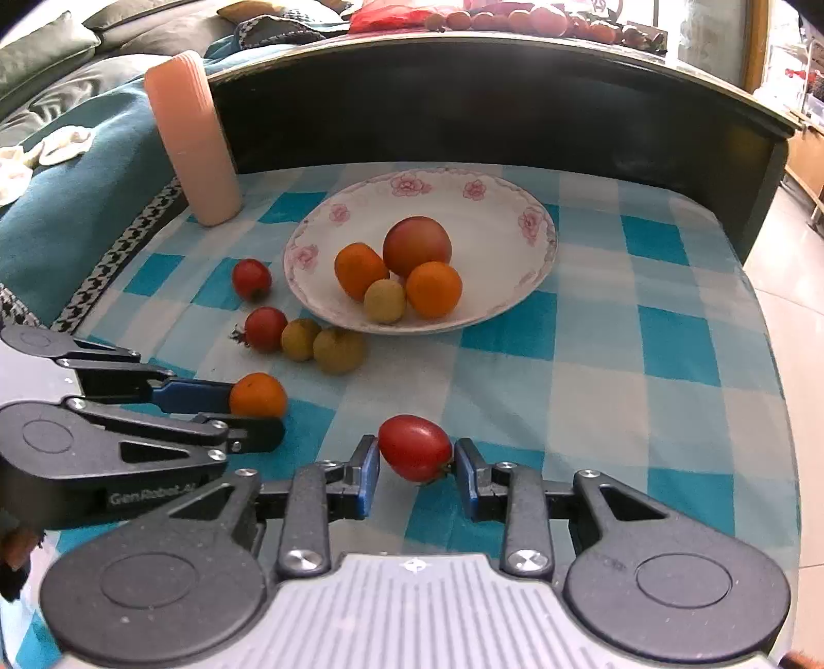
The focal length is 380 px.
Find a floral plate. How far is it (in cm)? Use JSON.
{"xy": [502, 233], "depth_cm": 26.6}
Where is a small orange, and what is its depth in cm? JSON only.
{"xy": [433, 284], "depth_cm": 20.8}
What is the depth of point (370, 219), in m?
0.296
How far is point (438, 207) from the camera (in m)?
0.297
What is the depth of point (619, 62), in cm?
20.7
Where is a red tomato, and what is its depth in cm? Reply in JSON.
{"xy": [413, 444], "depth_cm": 13.3}
